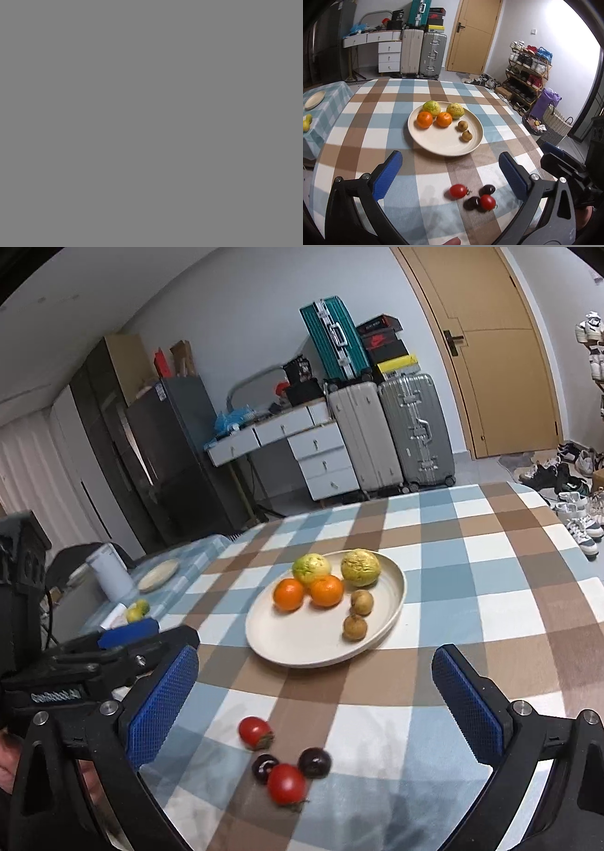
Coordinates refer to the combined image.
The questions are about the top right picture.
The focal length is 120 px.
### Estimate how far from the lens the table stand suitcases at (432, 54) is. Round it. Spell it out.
one hundred fifty-four centimetres

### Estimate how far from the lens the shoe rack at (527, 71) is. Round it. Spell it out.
one hundred forty-two centimetres

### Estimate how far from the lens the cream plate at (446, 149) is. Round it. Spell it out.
twenty-six centimetres

